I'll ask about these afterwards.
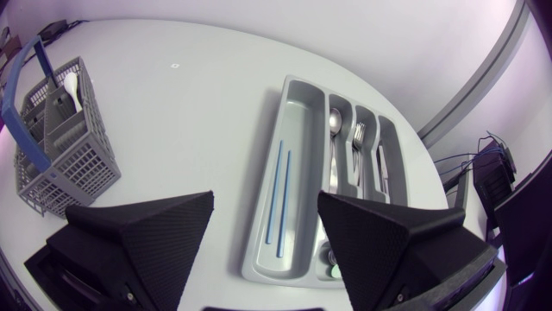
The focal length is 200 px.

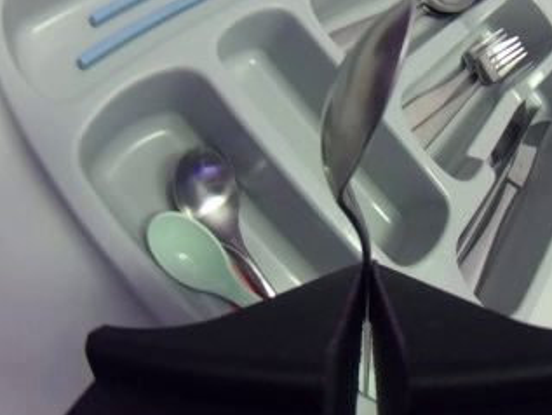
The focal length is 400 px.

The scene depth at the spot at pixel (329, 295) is 7.3 cm.
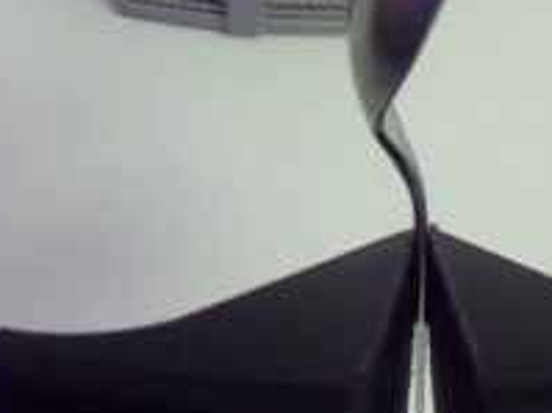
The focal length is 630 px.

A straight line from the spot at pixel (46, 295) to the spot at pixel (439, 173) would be 19.5 cm long.
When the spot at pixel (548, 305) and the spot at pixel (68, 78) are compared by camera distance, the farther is the spot at pixel (68, 78).
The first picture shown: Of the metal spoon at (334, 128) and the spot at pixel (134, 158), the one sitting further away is the metal spoon at (334, 128).
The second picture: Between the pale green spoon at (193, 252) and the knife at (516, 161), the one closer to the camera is the pale green spoon.
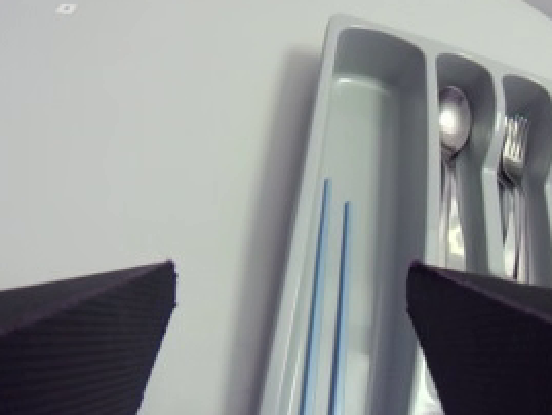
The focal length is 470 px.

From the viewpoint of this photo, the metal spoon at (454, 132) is 36.9 cm away.
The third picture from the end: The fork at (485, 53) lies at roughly 26.3 cm from the camera.
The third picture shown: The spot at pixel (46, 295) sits 27.0 cm from the camera.
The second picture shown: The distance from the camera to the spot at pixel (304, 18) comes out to 15.9 cm.
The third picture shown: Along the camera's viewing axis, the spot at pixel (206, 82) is 31.2 cm out.
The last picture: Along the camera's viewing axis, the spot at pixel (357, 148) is 36.9 cm out.
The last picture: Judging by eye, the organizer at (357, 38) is 36.3 cm from the camera.
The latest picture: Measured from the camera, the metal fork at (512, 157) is 37.6 cm away.
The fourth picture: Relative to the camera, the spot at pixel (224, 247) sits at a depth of 31.5 cm.
